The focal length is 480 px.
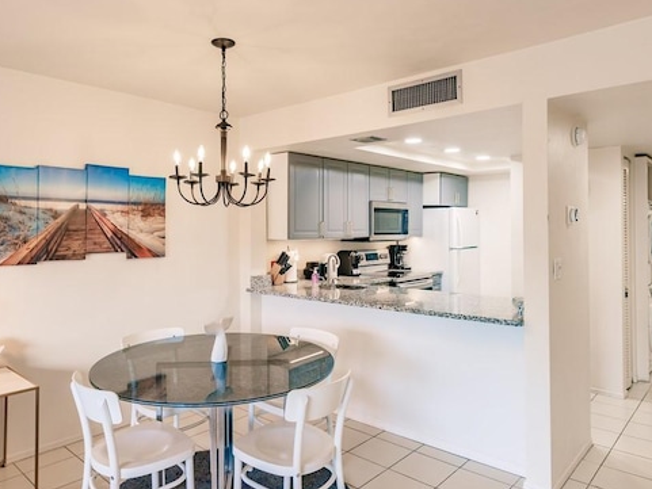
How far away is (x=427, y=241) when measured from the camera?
6.13 metres

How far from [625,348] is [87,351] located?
4.51m

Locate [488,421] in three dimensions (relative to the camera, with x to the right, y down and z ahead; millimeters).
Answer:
(1019, 1120, 3124)

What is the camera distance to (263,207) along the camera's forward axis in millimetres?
4282

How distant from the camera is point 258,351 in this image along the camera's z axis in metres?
2.72

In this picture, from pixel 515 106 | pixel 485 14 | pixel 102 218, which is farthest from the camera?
pixel 102 218

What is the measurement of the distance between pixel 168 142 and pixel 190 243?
83 cm

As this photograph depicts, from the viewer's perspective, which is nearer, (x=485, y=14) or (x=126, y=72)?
(x=485, y=14)

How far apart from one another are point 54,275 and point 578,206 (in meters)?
3.50

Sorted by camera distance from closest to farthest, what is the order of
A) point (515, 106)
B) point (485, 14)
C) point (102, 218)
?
point (485, 14)
point (515, 106)
point (102, 218)

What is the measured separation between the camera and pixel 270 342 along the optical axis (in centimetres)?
295

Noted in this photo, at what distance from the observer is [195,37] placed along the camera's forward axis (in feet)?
7.93

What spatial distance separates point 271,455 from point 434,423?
154 centimetres

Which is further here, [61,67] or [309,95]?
[309,95]

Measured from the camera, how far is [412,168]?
5.61 m

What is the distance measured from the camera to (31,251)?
2.94 meters

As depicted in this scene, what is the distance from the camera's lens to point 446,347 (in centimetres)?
328

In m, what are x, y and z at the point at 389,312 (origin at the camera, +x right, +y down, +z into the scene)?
(0.46, 0.49, 3.52)

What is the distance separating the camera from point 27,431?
2.99 meters

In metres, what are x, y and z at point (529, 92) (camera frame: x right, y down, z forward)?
(1.12, -0.85, 2.70)

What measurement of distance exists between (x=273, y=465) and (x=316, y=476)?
35.0 inches

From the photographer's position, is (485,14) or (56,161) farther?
(56,161)

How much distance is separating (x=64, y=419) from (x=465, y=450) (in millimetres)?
2685
